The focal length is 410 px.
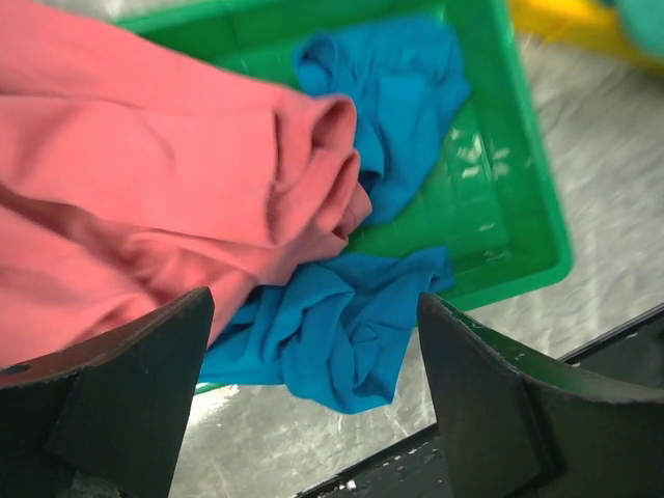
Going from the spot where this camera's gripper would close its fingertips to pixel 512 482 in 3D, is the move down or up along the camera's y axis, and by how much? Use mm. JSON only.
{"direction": "down", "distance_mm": 25}

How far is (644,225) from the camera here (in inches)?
13.86

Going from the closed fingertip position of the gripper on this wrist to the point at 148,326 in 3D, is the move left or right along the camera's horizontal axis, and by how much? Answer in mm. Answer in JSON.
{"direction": "left", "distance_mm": 41}

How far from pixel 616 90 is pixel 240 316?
0.37 meters

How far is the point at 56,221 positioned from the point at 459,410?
0.24m

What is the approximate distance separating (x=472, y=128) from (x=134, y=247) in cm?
27.1

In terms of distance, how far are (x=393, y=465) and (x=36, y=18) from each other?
403 millimetres

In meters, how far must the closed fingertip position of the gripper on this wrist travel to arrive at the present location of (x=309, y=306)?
0.10

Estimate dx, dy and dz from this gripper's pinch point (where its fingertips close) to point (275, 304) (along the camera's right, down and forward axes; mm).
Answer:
(-29, 16, 108)

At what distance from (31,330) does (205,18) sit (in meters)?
0.21

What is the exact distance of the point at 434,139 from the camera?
11.78 inches

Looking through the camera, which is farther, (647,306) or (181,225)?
(647,306)

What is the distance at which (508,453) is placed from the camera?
0.07 meters

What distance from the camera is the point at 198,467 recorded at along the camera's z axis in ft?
1.06

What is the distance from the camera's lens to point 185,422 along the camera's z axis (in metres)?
0.12

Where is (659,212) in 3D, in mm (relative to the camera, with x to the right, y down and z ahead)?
(289, -35, 353)

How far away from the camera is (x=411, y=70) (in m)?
0.29

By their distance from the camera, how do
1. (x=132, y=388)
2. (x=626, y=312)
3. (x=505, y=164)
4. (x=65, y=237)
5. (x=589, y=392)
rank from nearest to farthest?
(x=589, y=392) → (x=132, y=388) → (x=65, y=237) → (x=505, y=164) → (x=626, y=312)

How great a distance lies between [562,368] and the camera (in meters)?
0.08

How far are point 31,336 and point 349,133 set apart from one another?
0.669ft

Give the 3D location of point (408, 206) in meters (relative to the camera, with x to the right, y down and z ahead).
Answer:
(0.063, -0.036, 0.331)

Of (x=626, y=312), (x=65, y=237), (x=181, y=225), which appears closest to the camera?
(x=181, y=225)

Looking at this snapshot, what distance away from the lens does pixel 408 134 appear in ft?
0.94

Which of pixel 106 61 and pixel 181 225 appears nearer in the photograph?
pixel 181 225

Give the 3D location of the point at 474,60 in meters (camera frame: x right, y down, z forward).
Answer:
(0.112, -0.148, 0.312)

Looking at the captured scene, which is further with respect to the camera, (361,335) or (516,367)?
(361,335)

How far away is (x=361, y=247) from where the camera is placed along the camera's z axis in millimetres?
327
